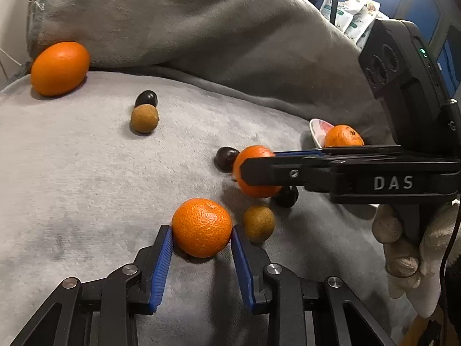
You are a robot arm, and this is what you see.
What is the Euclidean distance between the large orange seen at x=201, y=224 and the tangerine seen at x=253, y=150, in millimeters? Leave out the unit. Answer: 71
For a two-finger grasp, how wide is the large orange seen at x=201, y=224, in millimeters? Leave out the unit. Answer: 34
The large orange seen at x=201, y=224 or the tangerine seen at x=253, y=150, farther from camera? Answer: tangerine
